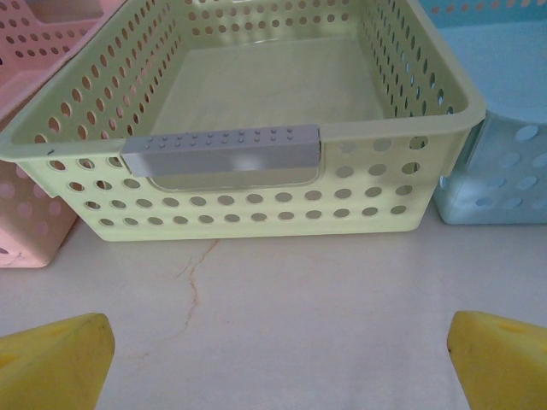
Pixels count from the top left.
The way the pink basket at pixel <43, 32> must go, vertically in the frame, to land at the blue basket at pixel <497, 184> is down.
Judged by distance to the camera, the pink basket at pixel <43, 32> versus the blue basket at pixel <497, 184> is farther.
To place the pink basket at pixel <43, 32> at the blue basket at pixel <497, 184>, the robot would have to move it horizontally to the right in the image.
